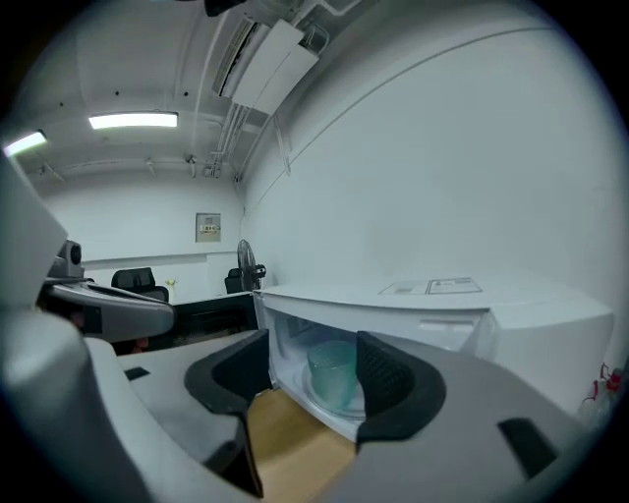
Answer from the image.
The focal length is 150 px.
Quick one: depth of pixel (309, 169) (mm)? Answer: 1197 millimetres.
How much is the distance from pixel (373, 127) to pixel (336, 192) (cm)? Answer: 49.0 centimetres.
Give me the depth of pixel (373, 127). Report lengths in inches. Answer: 28.0 inches.
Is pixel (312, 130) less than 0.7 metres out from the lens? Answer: No.
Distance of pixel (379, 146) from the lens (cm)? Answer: 70.8 centimetres.
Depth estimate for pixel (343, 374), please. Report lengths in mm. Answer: 164 millimetres.
